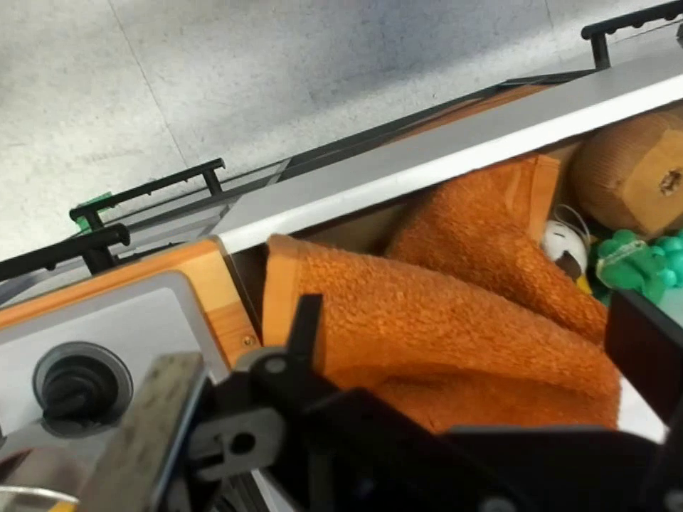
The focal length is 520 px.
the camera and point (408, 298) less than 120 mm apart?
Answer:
No
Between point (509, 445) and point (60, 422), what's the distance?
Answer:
It comes to 255 mm.
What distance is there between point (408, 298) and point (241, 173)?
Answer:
Around 658 mm.
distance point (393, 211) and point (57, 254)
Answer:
Close to 237 mm.
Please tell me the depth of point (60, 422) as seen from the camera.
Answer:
Point (60, 422) sits about 273 mm away.
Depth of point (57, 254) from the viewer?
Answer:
Depth: 379 mm.
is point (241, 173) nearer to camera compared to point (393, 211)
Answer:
No
